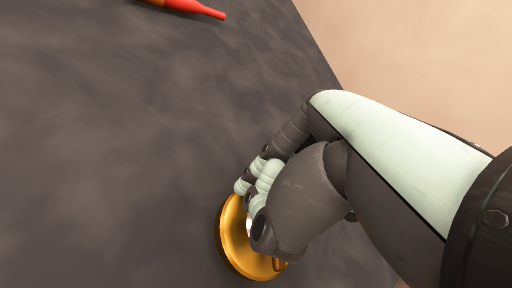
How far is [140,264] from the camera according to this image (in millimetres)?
136

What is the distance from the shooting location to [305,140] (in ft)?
0.489

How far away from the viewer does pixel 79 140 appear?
14.9 cm

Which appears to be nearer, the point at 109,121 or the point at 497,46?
the point at 109,121

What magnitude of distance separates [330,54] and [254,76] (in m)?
1.160

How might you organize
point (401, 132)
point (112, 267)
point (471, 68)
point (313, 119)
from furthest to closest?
1. point (471, 68)
2. point (112, 267)
3. point (313, 119)
4. point (401, 132)

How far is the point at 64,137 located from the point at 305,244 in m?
0.168

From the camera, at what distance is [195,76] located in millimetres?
238

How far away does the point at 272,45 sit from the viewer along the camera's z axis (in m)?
0.374

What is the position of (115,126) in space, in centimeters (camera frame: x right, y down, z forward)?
(-11.0, -1.4, 16.6)

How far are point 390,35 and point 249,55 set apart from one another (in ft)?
3.444

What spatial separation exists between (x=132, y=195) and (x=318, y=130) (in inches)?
5.34

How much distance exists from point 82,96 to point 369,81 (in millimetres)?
1242

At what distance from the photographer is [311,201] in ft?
0.249

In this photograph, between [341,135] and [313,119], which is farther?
[313,119]

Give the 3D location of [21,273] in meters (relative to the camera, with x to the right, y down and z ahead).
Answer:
(-0.120, 0.066, 0.108)

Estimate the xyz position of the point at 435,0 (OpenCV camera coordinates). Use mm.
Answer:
(757, -605, 896)

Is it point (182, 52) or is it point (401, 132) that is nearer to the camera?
point (401, 132)

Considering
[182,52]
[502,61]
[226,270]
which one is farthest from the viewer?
[502,61]

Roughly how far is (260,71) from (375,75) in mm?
1023

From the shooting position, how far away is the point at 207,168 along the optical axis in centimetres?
19.4

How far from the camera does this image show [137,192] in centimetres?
15.4

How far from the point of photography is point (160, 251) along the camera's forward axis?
5.72 inches
